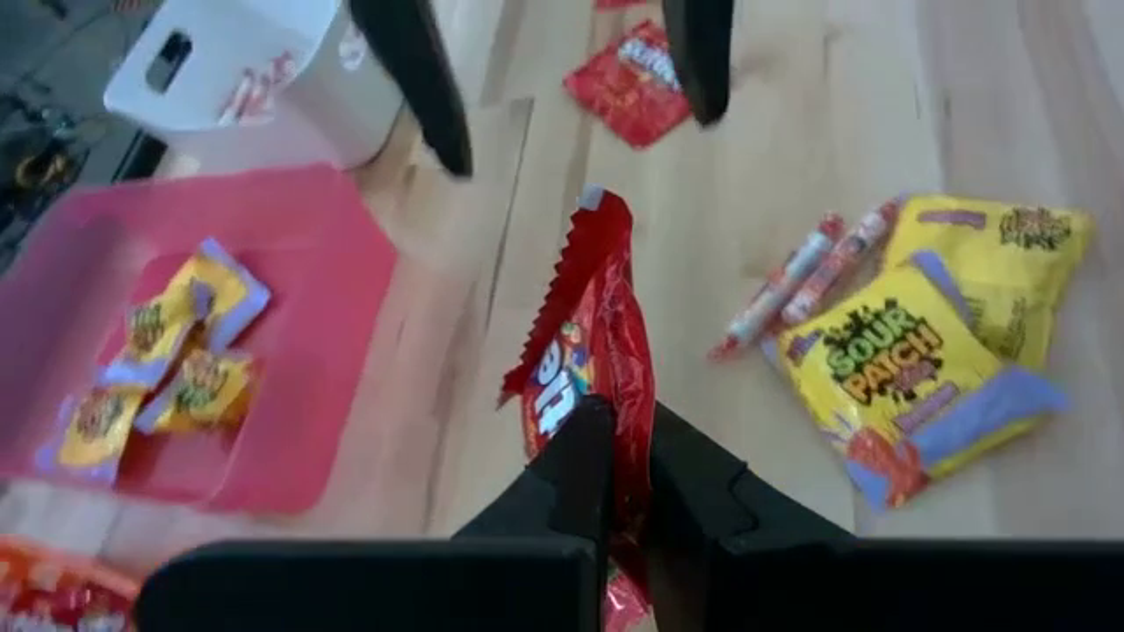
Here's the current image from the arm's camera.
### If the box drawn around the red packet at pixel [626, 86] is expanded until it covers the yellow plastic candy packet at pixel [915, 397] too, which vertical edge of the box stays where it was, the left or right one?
left

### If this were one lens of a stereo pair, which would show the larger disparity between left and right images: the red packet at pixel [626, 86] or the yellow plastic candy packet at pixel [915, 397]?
the yellow plastic candy packet

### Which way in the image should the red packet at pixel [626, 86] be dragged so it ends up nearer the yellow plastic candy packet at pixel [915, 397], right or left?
right

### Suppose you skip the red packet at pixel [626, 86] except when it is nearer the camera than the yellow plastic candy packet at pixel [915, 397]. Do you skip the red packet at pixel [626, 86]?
yes

